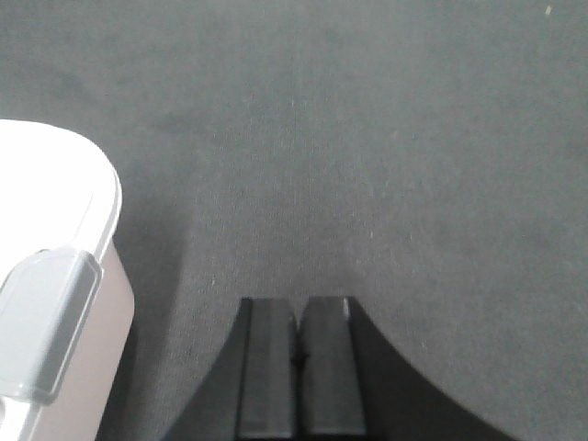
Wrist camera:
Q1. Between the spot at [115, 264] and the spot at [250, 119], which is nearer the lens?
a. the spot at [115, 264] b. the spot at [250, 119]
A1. a

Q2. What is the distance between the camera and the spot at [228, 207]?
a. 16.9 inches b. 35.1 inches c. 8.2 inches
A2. a

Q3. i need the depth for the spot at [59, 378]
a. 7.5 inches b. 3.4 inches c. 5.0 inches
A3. a

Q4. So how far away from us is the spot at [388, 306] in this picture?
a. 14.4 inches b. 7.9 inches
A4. a

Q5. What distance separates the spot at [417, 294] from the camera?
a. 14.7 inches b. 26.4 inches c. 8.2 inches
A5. a

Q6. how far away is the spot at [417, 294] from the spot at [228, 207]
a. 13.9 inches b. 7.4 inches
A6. b

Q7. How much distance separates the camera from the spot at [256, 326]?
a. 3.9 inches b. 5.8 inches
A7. a

